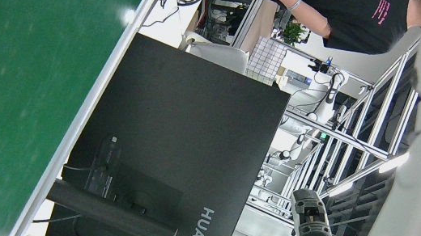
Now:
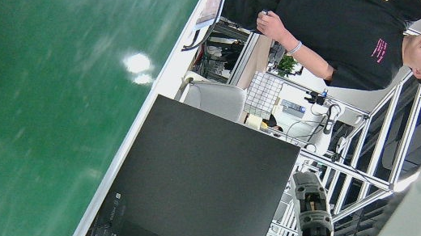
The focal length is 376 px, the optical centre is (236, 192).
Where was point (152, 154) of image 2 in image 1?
[147, 99]
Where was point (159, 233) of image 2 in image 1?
[153, 176]
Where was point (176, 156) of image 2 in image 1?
[171, 101]
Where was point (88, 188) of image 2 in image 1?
[78, 92]
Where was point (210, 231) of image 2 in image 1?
[202, 175]
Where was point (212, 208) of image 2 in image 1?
[204, 152]
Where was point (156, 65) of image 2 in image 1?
out of view
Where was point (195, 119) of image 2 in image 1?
[190, 64]
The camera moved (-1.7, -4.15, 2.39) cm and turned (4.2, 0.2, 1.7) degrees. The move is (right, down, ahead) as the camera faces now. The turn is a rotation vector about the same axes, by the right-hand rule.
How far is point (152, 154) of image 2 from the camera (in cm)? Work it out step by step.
Same point in image 1: (147, 99)
Lens distortion: small
Corrected for the turn = (147, 99) rotated by (-4.2, -0.2, -1.7) degrees = (145, 130)
Parallax in y = 130 - 154 = -24 px
Pixels from centre = 130 - 192 = -62 px
Depth = (focal length * move down - pixels from centre * move ahead) / parallax = (376 * (-4.15) - (-62) * 2.39) / (-24) = (-1560.4 - (-148.18)) / (-24) = -1412.22 / (-24) = 58.8 cm
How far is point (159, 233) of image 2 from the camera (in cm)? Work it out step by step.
Same point in image 1: (153, 176)
Lens distortion: small
Corrected for the turn = (153, 176) rotated by (-4.2, -0.2, -1.7) degrees = (152, 206)
Parallax in y = 206 - 233 = -27 px
Pixels from centre = 206 - 192 = 14 px
Depth = (focal length * move down - pixels from centre * move ahead) / parallax = (376 * (-4.15) - 14 * 2.39) / (-27) = (-1560.4 - 33.46) / (-27) = -1593.86 / (-27) = 59.0 cm
